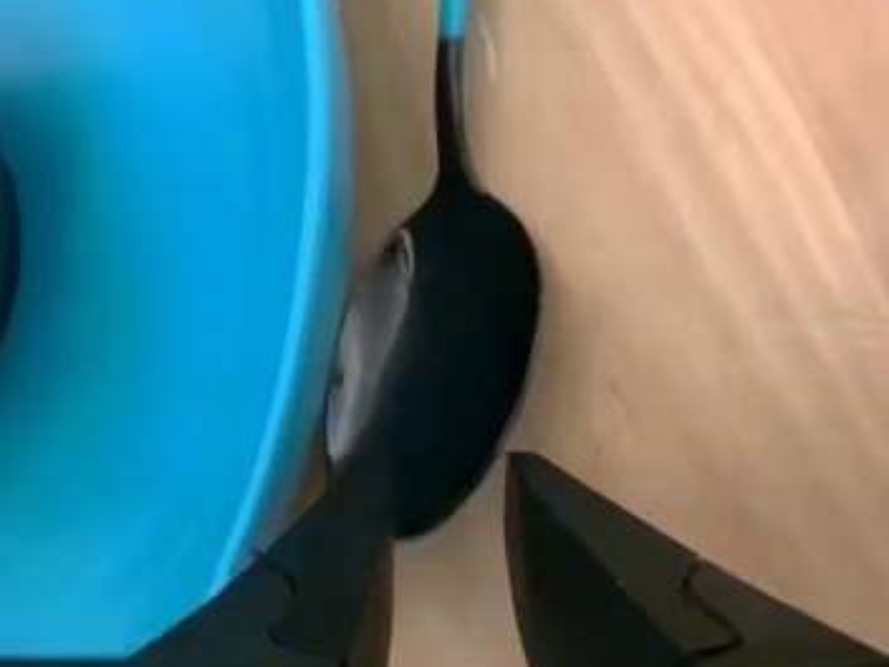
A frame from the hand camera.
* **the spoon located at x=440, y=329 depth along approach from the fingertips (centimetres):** 1
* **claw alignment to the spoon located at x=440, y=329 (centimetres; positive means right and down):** 0, -2
